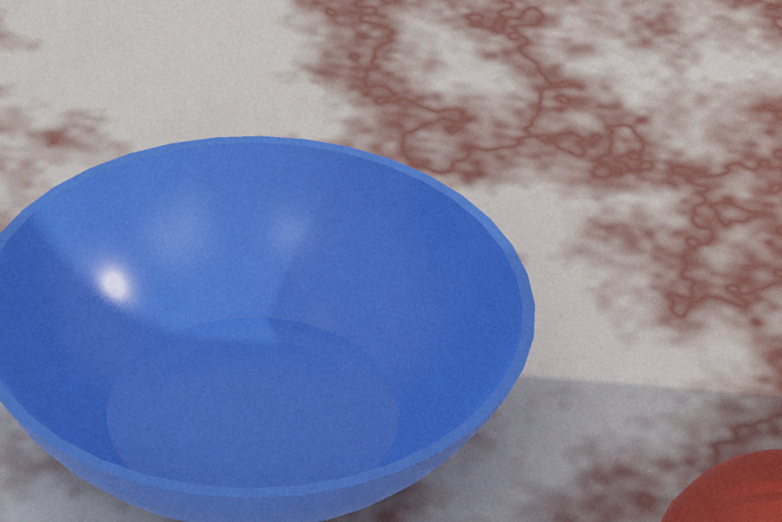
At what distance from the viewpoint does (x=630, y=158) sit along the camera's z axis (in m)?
0.693

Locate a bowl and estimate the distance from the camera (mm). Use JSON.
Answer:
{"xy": [257, 327], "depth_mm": 621}

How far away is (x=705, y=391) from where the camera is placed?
0.614 m

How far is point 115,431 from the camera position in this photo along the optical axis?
588mm

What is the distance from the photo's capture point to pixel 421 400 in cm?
59.5

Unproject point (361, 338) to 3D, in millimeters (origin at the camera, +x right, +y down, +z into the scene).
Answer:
(-8, 20, 616)

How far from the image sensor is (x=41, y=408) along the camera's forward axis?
57.1 cm

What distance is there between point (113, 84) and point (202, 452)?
0.545ft

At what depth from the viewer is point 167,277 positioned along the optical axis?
2.037 ft

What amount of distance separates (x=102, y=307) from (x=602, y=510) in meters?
0.137

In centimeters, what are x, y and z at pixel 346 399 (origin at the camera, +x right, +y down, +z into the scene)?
(-1.1, 3.4, 60.1)

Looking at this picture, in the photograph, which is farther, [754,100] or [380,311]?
[754,100]

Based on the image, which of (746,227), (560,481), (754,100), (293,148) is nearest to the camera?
(560,481)

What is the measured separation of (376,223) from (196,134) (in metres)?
0.094

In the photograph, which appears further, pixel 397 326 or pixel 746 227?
pixel 746 227

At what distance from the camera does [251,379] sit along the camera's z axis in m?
0.605

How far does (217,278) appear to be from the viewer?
62.5 centimetres

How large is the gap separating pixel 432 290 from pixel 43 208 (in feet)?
0.327
